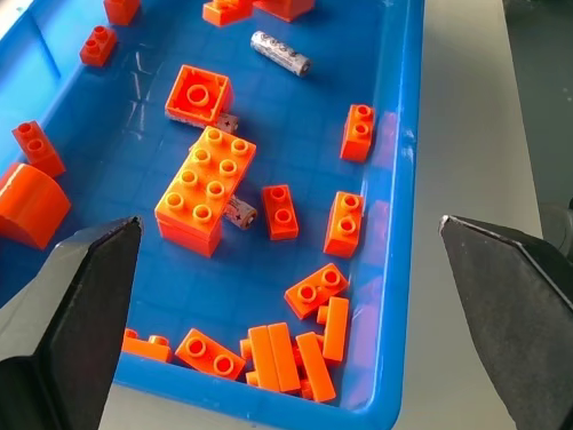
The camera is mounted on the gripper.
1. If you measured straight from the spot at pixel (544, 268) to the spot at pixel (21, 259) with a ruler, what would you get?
Around 22.9 cm.
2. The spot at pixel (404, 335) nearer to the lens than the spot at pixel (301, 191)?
Yes.
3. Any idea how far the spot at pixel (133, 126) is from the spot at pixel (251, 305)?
Around 13.6 cm.
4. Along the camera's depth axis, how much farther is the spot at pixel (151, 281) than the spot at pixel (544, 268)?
Around 15.1 cm.
